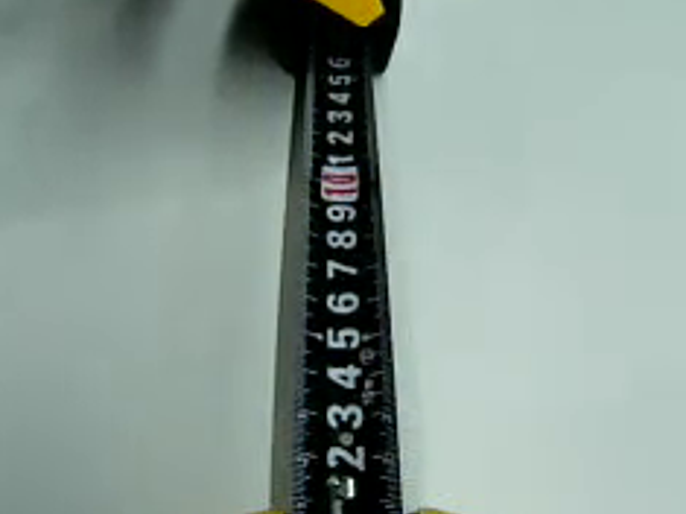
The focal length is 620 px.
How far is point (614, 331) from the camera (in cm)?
16.9
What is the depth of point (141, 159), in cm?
20.1
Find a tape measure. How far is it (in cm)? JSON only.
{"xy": [348, 465], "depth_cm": 11.9}
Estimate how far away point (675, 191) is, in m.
0.207
